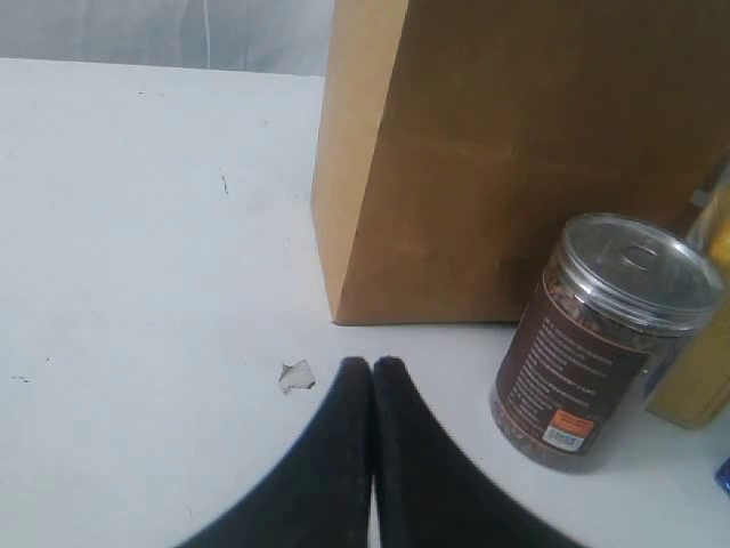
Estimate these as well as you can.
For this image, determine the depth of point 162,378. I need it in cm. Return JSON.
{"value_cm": 30.8}

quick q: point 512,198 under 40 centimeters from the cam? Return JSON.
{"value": true}

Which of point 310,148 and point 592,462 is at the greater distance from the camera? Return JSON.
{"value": "point 310,148"}

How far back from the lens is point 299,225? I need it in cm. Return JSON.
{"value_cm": 44.9}

